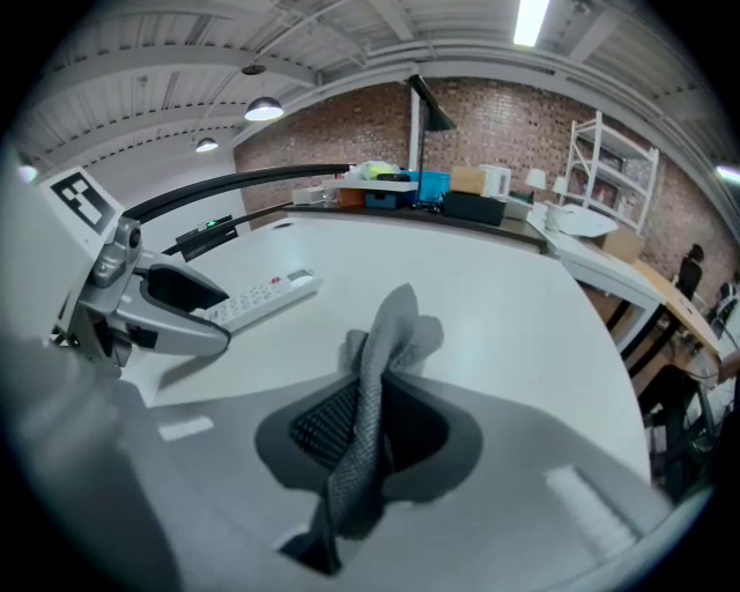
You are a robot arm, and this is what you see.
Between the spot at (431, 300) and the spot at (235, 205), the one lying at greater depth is the spot at (235, 205).
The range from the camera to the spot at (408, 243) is 0.316 meters.
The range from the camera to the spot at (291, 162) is 2.985 meters.
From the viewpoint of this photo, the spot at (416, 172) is 0.719 meters away.
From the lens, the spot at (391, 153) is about 2.183 meters away.
